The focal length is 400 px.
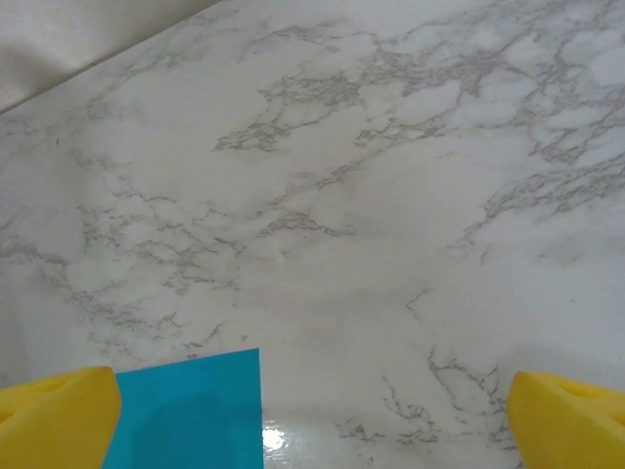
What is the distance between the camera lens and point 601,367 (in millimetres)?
157

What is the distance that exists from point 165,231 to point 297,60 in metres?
0.16

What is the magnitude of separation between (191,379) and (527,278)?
0.638 feet

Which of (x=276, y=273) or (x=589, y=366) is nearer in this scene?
(x=589, y=366)

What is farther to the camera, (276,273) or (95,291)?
(95,291)

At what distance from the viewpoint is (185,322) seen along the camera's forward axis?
0.842 ft

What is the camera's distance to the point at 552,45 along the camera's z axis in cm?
21.3

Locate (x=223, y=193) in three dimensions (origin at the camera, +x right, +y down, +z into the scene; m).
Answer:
(-0.063, -0.029, 0.282)

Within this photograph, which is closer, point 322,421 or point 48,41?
point 322,421

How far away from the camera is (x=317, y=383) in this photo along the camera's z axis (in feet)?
0.67

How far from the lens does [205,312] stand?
25.3 cm

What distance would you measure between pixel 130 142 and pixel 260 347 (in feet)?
0.78

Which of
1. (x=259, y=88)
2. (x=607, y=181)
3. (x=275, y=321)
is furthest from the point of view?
(x=259, y=88)

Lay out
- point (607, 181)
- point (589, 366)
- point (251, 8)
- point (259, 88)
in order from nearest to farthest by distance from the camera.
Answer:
point (589, 366)
point (607, 181)
point (259, 88)
point (251, 8)

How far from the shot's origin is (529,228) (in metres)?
0.19

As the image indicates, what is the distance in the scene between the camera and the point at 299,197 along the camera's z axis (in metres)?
0.25

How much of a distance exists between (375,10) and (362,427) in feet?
0.88

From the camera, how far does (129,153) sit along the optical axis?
35.2cm

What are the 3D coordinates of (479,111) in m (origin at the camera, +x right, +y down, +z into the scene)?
(0.092, -0.068, 0.218)

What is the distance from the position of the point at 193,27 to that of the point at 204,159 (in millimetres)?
161

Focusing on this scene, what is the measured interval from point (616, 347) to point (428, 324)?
2.89 inches

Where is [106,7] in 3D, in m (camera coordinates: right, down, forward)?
(-0.201, -0.221, 0.384)

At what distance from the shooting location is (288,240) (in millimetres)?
244
